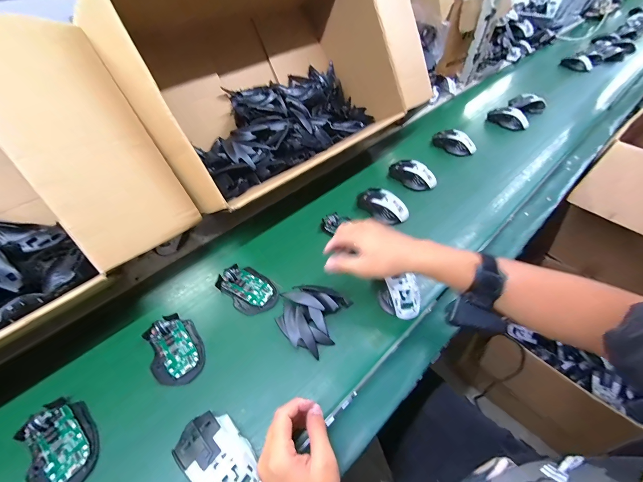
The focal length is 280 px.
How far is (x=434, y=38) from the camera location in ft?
3.141

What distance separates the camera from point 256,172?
62.4 centimetres

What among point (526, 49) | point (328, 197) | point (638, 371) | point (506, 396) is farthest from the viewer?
point (526, 49)

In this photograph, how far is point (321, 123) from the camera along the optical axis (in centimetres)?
71.4

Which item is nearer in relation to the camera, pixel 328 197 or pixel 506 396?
pixel 328 197

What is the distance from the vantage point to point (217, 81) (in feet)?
2.076

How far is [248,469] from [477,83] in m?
1.309

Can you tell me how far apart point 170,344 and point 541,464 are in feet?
1.603

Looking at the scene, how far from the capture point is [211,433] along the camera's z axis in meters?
0.338

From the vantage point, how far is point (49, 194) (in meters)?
0.356

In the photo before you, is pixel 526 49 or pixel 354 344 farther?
pixel 526 49

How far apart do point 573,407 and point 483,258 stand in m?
0.682

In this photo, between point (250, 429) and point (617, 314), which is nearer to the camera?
point (617, 314)

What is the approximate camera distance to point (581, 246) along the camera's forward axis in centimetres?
89.1

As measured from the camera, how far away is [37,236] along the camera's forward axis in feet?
1.520

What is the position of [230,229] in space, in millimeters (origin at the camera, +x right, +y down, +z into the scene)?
(-202, -24, 622)

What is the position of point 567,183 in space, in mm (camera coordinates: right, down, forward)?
(605, -141, 692)

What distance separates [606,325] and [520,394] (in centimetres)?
67.9

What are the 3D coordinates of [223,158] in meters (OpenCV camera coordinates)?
(-0.215, -0.181, 0.616)

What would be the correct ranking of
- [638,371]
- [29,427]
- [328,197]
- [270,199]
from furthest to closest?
[270,199] → [328,197] → [29,427] → [638,371]

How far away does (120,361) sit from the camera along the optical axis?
503 millimetres

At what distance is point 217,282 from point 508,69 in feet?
4.753

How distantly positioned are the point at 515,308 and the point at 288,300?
325 mm
